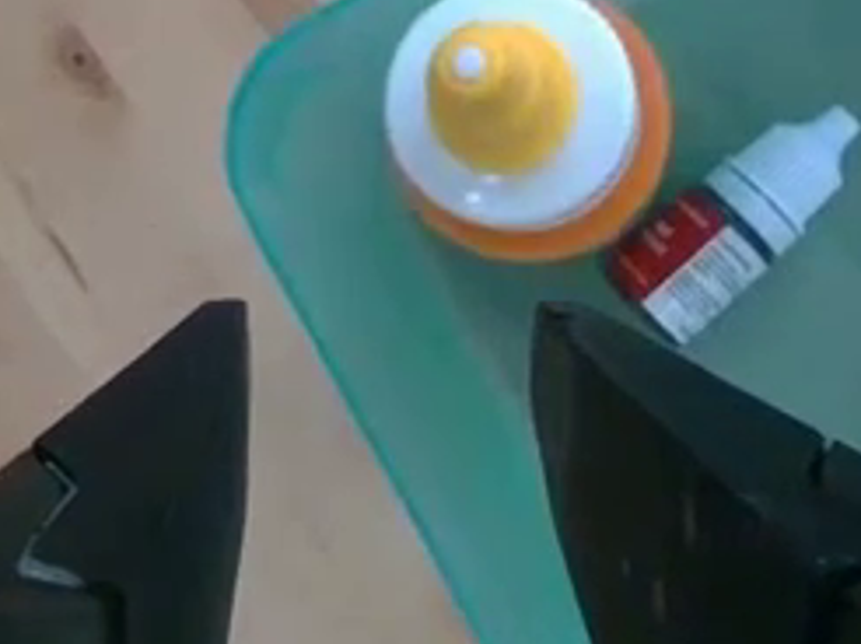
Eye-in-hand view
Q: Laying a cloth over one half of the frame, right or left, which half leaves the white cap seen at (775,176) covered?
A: Right.
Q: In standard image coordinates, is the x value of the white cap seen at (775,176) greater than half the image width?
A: Yes.
